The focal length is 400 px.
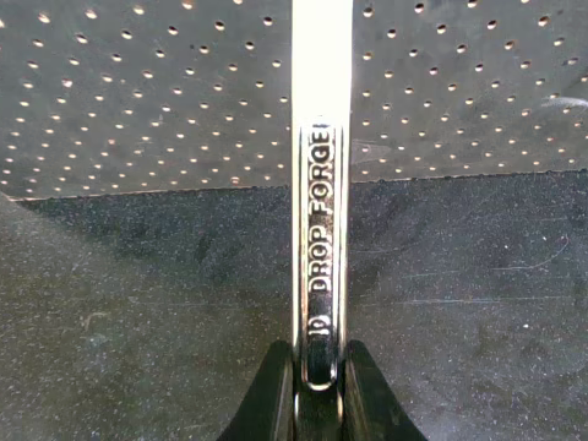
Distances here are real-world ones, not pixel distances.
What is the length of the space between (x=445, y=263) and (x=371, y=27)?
0.166m

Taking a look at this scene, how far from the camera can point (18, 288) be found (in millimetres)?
323

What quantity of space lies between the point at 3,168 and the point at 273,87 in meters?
0.240

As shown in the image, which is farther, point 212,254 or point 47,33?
point 212,254

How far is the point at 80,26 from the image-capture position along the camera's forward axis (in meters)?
0.216

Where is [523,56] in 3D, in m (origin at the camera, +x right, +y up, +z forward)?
(0.130, 0.092, 0.218)

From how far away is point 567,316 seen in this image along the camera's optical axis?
0.828ft

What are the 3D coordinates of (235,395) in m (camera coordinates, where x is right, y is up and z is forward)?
(-0.038, -0.115, 0.261)

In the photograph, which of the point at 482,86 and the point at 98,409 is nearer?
the point at 482,86

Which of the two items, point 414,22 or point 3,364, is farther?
point 3,364

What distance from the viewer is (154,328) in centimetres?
29.0

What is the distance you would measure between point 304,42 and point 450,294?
238 mm

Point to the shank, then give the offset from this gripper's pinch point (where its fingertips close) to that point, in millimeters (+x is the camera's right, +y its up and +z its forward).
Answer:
(322,184), offset (2, 43, -16)

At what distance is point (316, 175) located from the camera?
0.079 metres

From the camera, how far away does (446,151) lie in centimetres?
28.7

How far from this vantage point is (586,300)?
0.836ft

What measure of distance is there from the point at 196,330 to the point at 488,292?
0.675 ft

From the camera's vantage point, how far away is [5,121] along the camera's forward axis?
0.919ft
